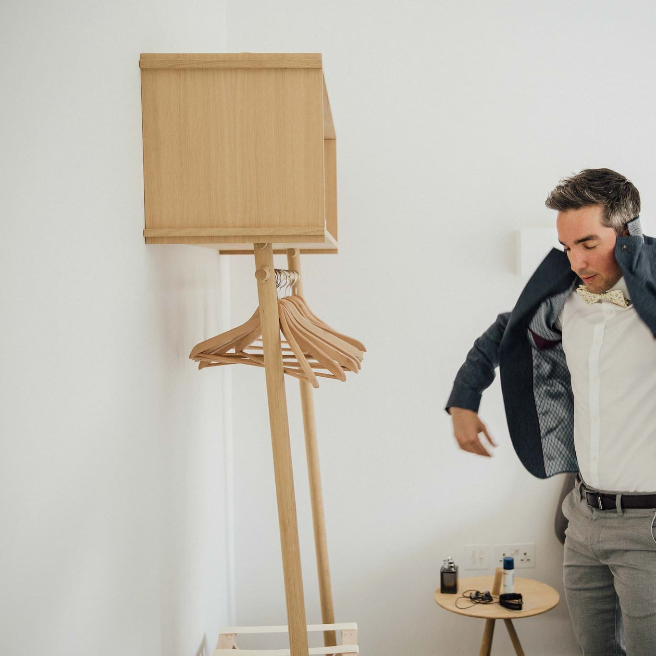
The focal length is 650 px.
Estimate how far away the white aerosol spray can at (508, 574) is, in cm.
231.6
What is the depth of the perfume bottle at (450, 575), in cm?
238.7
